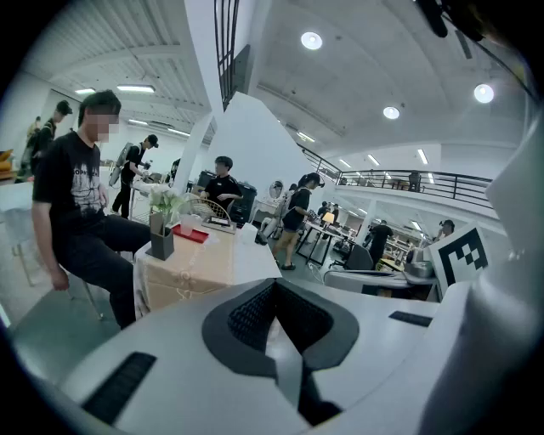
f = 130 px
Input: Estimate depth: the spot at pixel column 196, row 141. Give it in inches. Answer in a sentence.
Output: The z-distance from the camera to the spot at pixel column 196, row 141 is 86.9 inches.
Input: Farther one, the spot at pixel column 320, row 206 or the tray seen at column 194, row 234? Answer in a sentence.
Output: Comparing the tray seen at column 194, row 234 and the spot at pixel column 320, row 206, the more distant object is the spot at pixel column 320, row 206.
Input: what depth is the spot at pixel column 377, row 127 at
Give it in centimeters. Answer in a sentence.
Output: From where the picture was taken, the spot at pixel column 377, row 127 is about 356.1 centimeters away.
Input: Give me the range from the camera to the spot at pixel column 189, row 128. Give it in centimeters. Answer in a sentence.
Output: The depth of the spot at pixel column 189, row 128 is 348.9 centimeters.
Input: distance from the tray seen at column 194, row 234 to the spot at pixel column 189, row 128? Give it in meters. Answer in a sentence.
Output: The estimated distance from the spot at pixel column 189, row 128 to the tray seen at column 194, row 234 is 4.906 meters.
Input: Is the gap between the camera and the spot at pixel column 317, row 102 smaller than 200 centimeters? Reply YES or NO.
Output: NO
